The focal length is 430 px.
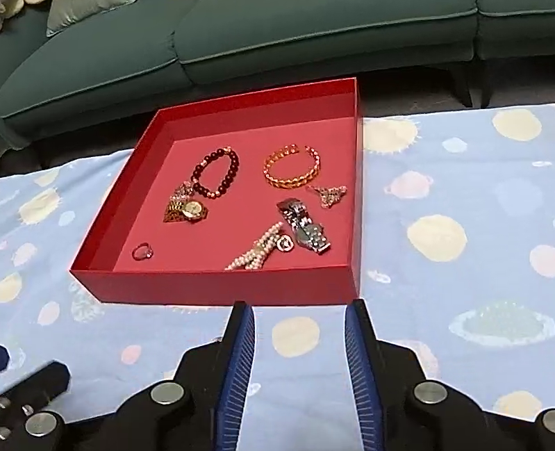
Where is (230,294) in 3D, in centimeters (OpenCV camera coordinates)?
(-3.5, 5.1, 31.7)

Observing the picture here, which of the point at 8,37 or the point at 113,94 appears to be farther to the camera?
the point at 8,37

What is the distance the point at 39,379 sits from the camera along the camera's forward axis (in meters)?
0.18

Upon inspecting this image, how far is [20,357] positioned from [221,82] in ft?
2.74

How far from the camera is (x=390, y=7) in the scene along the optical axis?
79.6 centimetres

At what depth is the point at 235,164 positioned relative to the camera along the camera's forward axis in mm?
449

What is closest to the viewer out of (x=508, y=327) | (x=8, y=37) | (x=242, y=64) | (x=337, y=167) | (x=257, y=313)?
(x=508, y=327)

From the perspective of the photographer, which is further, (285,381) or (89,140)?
(89,140)

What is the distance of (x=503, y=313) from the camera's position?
26.1 centimetres

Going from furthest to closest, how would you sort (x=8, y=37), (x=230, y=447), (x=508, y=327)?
1. (x=8, y=37)
2. (x=508, y=327)
3. (x=230, y=447)

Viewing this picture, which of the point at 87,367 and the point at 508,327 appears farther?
the point at 87,367

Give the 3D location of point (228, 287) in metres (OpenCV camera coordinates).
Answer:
(-0.036, 0.045, 0.309)

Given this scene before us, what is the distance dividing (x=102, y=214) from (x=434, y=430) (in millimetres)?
376

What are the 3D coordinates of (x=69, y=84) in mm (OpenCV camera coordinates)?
(-588, -384, 1049)

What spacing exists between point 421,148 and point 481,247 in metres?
0.13

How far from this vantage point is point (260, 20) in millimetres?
877

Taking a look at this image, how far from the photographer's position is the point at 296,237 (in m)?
0.36

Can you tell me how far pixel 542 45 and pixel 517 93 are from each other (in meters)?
0.22

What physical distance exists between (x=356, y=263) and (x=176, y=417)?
0.23 m

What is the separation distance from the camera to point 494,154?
14.18 inches

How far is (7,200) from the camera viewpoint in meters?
0.55

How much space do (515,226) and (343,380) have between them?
0.594 feet

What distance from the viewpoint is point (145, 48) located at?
970 mm
